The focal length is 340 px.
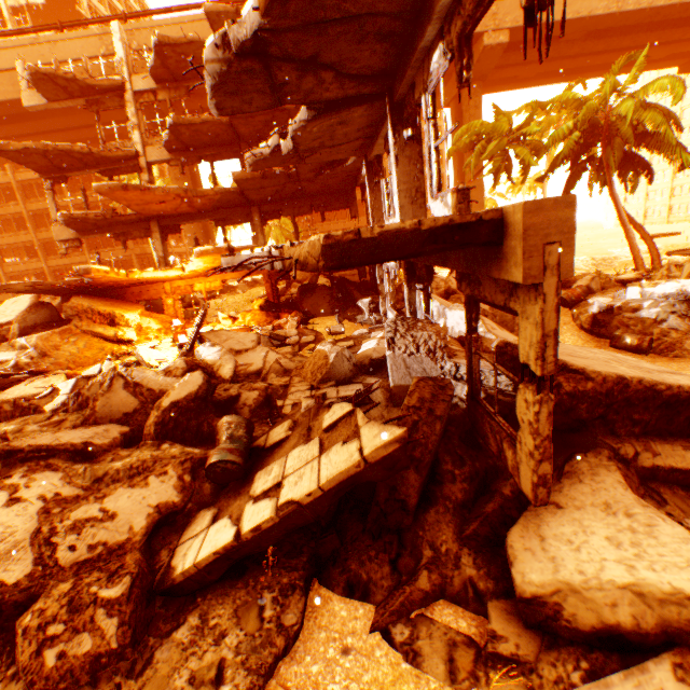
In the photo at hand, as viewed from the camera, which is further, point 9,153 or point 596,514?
point 9,153

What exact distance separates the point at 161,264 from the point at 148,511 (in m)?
15.5

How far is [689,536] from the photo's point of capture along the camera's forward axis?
10.3 ft

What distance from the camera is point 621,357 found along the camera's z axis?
5.85 m

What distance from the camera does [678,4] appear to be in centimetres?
2258

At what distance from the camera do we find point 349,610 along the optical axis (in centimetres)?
393

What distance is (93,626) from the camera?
3.29 m

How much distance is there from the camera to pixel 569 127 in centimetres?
2086

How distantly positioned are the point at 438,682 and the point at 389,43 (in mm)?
7877

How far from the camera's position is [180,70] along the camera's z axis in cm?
1560

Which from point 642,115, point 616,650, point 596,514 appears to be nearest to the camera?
point 616,650

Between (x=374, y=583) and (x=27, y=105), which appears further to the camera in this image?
(x=27, y=105)

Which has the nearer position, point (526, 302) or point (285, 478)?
point (526, 302)

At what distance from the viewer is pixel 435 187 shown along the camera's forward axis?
18.5 ft

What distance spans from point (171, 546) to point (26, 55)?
106 ft

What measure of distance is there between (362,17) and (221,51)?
2.05m

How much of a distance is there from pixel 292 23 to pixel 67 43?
2803 centimetres

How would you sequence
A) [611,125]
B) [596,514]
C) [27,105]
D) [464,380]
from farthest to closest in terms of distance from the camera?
[611,125]
[27,105]
[464,380]
[596,514]

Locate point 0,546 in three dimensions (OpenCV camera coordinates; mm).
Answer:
(-3769, 2200, 3775)

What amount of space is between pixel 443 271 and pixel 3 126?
39.0 m

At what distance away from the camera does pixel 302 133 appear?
7.80 m

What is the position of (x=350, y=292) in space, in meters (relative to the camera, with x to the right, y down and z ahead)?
(0.27, -2.34, 15.42)

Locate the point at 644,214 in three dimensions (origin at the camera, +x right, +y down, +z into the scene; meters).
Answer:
(57.94, -25.37, 66.81)
